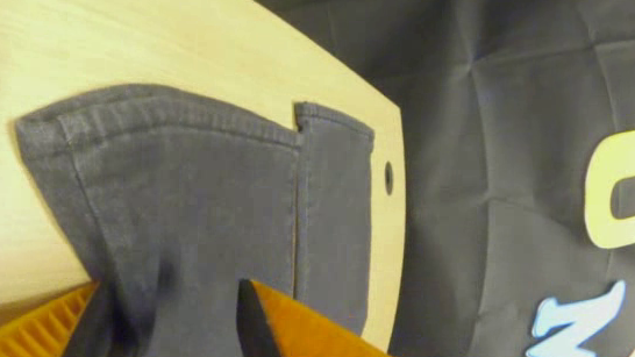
How far is the cuffs @ (162, 106) from the jeans @ (191, 205) (inches)? Just the number.
=> 2.6
Tell me how far into the scene the jeans @ (191, 205) sits, measured from the camera. Answer in inches. Just the number.
=> 7.8
How far back from the lens is the cuffs @ (162, 106) (inches)? Just the number.
=> 6.9
whats closer to the camera the point at (245, 190) or the point at (149, 133)
=> point at (149, 133)
distance from camera to the point at (87, 261) (inches)? Just the number.
=> 5.5
Say the depth of the point at (5, 223). Answer in inches. Just the number.
=> 4.2
Estimate how far from the lens the point at (405, 140) is. Answer in inches. Just the number.
=> 40.3
